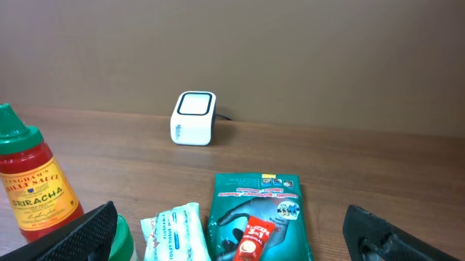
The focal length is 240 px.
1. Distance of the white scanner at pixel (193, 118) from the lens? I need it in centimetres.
Somewhere near 50.5cm.
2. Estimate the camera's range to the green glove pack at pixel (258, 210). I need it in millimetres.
I'd estimate 318mm.
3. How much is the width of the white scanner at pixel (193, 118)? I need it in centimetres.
I'd estimate 9.5cm.
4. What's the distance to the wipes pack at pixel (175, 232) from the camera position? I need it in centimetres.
It's about 27.0cm away.
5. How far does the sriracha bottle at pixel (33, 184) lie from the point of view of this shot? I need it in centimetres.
The sriracha bottle at pixel (33, 184) sits about 23.7cm away.
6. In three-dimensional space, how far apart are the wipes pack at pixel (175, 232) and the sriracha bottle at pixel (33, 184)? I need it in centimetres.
Somewhere around 15.4cm.
